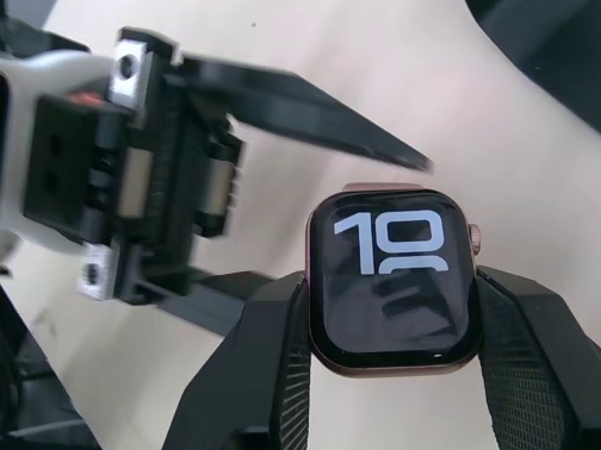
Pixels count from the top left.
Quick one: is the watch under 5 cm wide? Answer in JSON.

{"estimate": true}

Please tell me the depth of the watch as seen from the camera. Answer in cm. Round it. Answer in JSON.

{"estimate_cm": 10}

